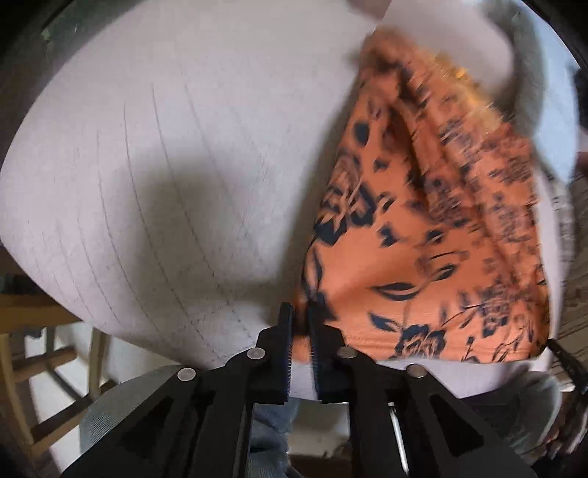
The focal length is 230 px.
Question: From where this photo was taken, how far away is the spot at (x=327, y=365)?
Answer: Around 6.7 cm

Question: Give me the range from the camera to the spot at (x=220, y=342).
Answer: Around 13.8 cm

Question: Based on this photo, what's the distance between the spot at (x=327, y=365) and the spot at (x=364, y=298)?
Answer: Around 5.8 cm

Question: What's the camera depth reading for the spot at (x=322, y=356)?
Answer: Around 7.2 cm

